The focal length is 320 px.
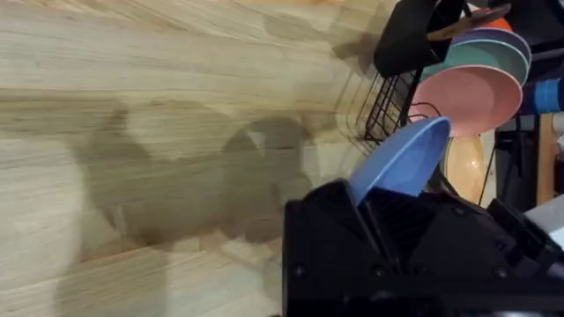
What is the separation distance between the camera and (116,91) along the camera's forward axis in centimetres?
31.4

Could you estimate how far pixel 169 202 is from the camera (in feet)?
1.132

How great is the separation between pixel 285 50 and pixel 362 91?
169mm

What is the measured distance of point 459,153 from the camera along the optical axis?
2.262 ft

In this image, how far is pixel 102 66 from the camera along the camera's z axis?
1.007 ft

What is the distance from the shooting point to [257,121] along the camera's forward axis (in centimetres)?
41.3

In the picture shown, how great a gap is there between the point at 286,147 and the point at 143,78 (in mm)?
199

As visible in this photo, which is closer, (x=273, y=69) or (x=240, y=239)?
(x=240, y=239)

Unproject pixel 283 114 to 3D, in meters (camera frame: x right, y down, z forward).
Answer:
(0.005, -0.065, 0.438)

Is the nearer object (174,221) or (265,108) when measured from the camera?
(174,221)

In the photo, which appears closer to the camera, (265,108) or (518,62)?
(265,108)

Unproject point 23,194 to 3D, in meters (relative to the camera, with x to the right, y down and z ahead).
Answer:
(-0.216, 0.028, 0.271)

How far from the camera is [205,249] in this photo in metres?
0.371

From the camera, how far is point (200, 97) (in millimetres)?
367

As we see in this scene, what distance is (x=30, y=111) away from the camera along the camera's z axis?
0.899 ft

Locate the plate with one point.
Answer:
(405, 158)

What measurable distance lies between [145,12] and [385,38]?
1.146 ft
